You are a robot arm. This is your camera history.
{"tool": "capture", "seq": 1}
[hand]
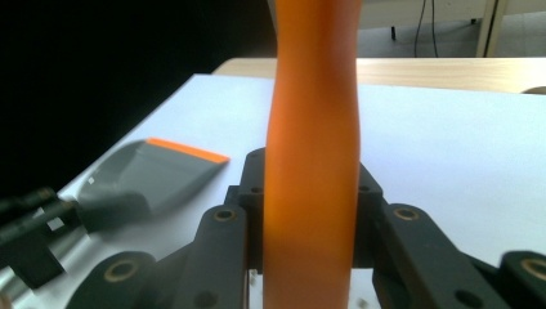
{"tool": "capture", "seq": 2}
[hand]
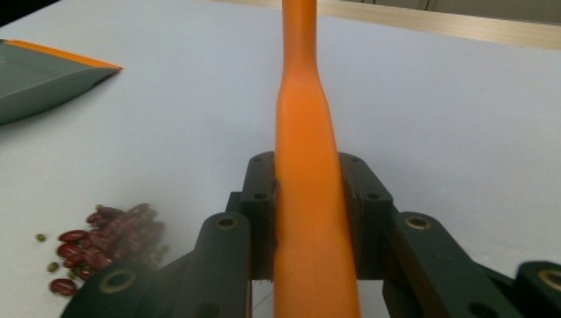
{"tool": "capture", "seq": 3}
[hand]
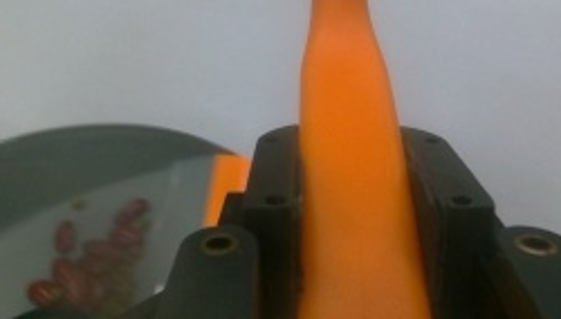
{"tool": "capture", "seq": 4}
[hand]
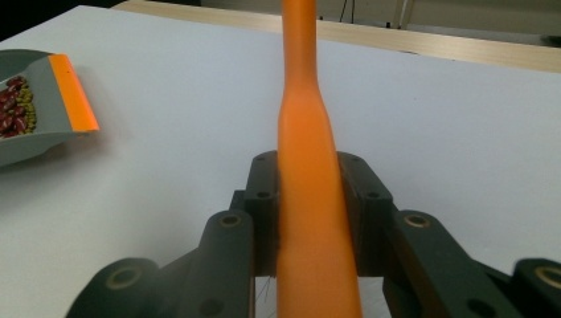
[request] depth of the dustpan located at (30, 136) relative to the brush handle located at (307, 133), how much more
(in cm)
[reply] Approximately 8.9 centimeters.
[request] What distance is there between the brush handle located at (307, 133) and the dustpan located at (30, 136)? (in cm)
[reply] I get 21.4 centimeters.
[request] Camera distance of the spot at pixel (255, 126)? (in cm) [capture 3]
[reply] 24.9 centimeters or so.
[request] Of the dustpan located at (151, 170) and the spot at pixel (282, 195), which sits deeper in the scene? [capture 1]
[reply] My answer is the dustpan located at (151, 170).
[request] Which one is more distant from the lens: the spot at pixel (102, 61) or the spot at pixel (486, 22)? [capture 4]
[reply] That's the spot at pixel (486, 22).
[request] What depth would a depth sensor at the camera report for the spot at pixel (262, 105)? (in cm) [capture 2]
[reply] About 23.9 centimeters.
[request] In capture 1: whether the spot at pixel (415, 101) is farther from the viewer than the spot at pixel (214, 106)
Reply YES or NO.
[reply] NO
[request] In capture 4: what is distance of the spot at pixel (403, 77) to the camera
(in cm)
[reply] Its depth is about 28.6 centimeters.
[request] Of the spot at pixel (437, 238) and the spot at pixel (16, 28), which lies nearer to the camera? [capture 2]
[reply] The nearer one is the spot at pixel (437, 238).
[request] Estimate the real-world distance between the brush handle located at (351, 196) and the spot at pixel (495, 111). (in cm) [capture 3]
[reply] About 17.0 centimeters apart.
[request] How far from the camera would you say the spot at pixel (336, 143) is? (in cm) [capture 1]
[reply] About 6.8 centimeters.
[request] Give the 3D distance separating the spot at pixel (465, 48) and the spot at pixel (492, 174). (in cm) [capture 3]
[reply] Straight line: 9.1 centimeters.
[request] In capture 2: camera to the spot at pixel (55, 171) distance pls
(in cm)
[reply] It's about 20.7 centimeters away.
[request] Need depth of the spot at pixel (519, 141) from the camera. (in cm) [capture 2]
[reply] Looks like 19.9 centimeters.
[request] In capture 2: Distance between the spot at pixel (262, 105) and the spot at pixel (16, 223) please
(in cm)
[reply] About 18.1 centimeters.
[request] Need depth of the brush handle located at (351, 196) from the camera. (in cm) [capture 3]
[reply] 9.1 centimeters, roughly.
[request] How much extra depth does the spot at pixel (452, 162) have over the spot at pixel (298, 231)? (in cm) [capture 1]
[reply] The spot at pixel (452, 162) is farther by 17.9 centimeters.
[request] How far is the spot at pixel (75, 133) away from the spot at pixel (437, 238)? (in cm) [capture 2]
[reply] Roughly 26.4 centimeters in a straight line.
